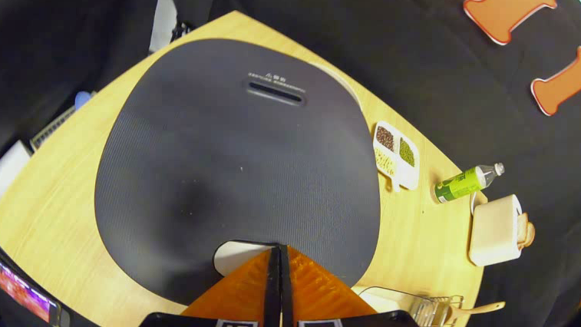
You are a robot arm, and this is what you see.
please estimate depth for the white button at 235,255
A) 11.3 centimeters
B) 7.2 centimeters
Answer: A) 11.3 centimeters
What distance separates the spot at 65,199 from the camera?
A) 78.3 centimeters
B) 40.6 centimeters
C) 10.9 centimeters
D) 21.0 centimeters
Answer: D) 21.0 centimeters
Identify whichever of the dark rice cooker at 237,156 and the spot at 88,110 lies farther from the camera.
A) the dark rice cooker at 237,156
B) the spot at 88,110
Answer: B) the spot at 88,110
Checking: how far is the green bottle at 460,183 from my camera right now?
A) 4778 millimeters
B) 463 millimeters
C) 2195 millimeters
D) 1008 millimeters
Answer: B) 463 millimeters
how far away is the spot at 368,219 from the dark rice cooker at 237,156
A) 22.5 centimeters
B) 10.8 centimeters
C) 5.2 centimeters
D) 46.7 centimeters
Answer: B) 10.8 centimeters
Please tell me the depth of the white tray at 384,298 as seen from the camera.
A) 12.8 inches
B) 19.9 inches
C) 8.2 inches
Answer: A) 12.8 inches
